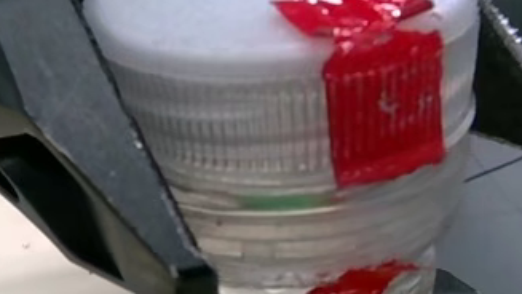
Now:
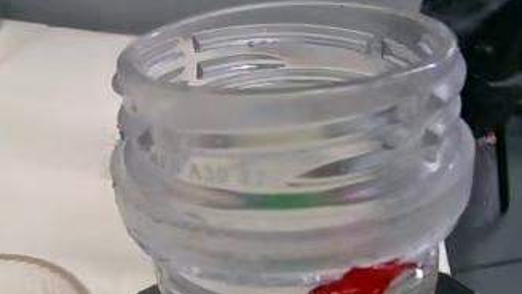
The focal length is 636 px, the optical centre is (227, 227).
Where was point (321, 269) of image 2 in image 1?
moved
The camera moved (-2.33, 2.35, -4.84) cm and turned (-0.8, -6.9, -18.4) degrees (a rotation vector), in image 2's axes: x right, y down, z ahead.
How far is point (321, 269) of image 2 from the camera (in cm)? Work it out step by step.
In image 1: it moved, so can't triangulate
Estimated depth ~ 6.1 cm
